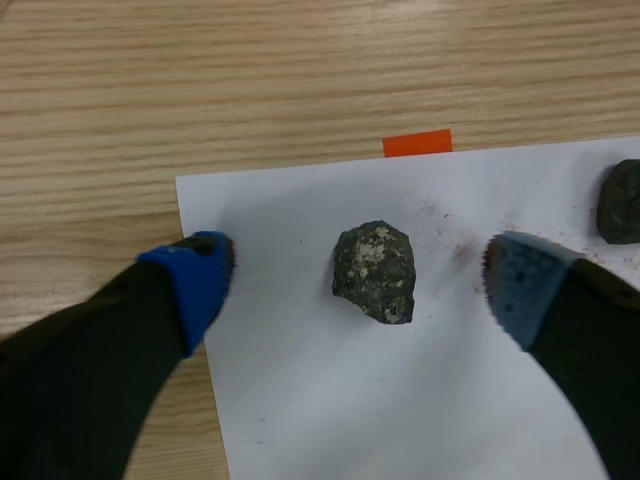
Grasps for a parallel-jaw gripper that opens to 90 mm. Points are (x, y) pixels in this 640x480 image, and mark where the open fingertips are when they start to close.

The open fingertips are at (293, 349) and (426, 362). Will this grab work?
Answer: No

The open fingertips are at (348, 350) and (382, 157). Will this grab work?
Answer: Yes

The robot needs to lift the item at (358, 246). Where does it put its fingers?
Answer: [[297, 258], [441, 264]]

